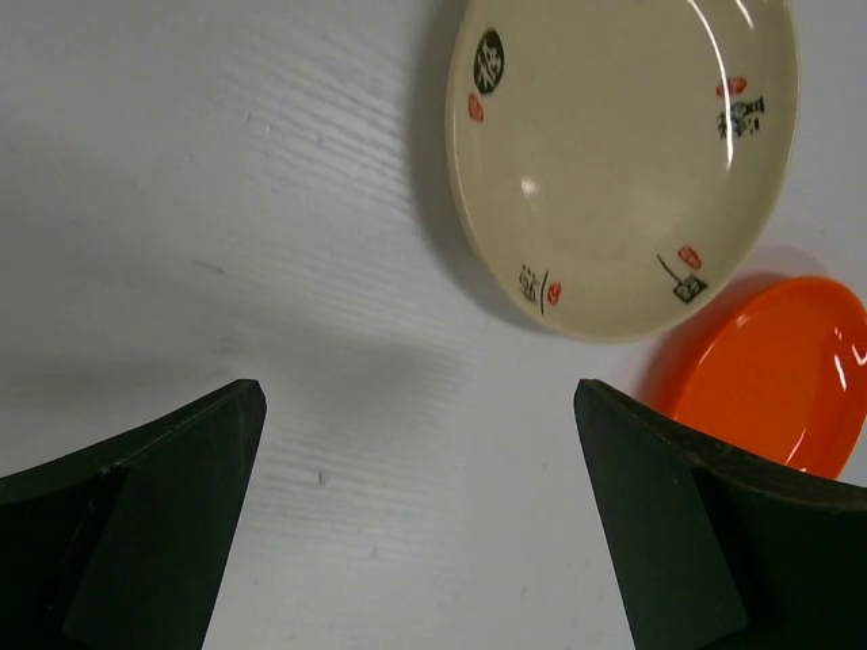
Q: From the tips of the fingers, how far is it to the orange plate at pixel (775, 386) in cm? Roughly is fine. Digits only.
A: 21
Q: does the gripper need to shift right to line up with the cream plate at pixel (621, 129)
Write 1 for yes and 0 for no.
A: 1
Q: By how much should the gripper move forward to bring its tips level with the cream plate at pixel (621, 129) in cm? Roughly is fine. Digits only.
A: 9
